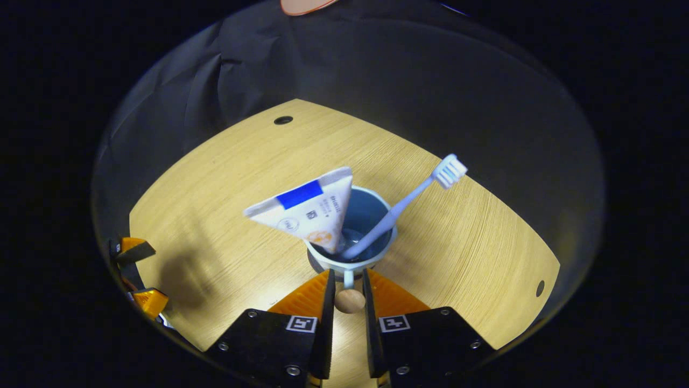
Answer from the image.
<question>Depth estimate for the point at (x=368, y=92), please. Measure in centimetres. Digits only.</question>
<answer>32.5</answer>
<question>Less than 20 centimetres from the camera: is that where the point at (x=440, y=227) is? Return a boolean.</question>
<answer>false</answer>
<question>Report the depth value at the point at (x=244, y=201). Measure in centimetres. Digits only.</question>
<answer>30.2</answer>
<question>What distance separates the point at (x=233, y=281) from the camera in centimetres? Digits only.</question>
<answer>21.0</answer>
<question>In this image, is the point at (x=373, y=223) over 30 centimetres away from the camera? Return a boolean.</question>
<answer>false</answer>
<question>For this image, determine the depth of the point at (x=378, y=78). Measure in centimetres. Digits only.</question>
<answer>27.4</answer>
